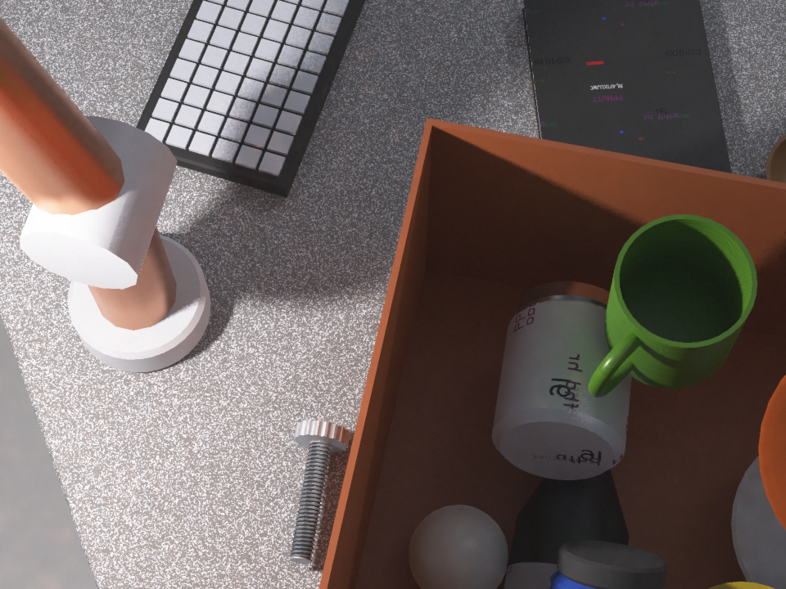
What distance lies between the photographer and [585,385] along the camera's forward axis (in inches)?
35.99

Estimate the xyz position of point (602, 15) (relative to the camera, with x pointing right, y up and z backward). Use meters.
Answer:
(0.168, 0.224, -1.177)

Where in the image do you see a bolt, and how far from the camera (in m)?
[313,480], 1.014 m

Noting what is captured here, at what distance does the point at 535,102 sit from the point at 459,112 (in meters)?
0.061

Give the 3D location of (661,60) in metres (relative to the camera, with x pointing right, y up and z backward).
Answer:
(0.212, 0.186, -1.161)

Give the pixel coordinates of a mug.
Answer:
[675,302]

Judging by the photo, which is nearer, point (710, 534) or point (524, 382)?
point (524, 382)

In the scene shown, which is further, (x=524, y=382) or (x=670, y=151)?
(x=670, y=151)

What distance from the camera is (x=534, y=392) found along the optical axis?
0.915 m

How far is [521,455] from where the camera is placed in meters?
0.945

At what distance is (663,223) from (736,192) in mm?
64

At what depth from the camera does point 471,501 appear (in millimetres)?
1031

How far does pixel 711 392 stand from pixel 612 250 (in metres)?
0.140

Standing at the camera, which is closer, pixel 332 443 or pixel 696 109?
pixel 332 443

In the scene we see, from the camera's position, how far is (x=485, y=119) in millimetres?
1155

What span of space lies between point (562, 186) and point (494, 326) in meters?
0.174

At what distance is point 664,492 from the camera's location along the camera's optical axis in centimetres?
103.3

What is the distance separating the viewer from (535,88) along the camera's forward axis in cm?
115.2

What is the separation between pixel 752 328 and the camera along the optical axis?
107.6 centimetres
